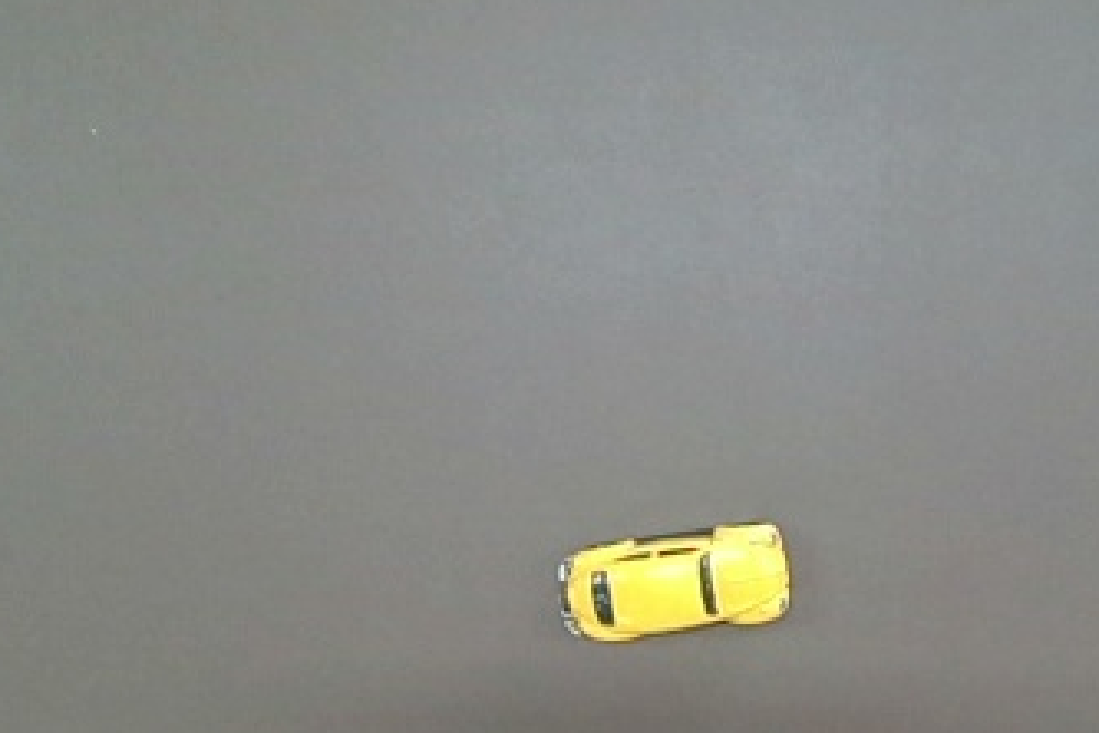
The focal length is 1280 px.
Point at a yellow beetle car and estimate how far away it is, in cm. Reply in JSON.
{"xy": [655, 586], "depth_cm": 59.3}
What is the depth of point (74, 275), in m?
0.617
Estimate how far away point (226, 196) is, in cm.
61.1
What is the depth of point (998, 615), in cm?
62.2
